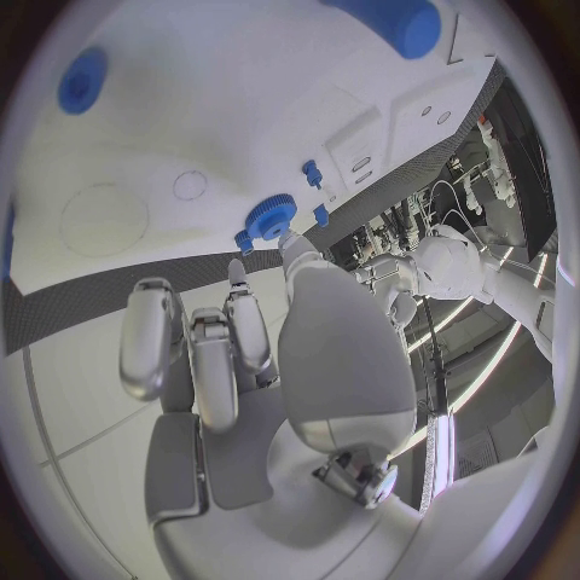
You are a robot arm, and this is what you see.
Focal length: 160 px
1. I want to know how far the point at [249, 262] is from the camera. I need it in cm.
Approximately 35.3 cm.
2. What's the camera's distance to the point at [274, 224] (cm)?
Its depth is about 17.3 cm.
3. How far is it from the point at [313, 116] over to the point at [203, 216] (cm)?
Close to 10.9 cm.
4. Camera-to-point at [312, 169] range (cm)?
It's 13.3 cm away.
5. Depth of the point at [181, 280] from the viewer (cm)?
About 24.3 cm from the camera.
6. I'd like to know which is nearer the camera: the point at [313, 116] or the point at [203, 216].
The point at [313, 116].
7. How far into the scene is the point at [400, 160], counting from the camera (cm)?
Looks like 18.5 cm.
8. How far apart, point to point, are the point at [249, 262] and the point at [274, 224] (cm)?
Around 19.2 cm, point to point.
